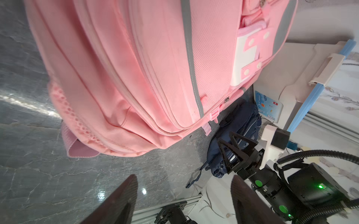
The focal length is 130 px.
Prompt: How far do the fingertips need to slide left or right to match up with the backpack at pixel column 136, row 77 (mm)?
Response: left: 47mm

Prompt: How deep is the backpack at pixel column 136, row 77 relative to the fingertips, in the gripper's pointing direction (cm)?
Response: about 6.5cm

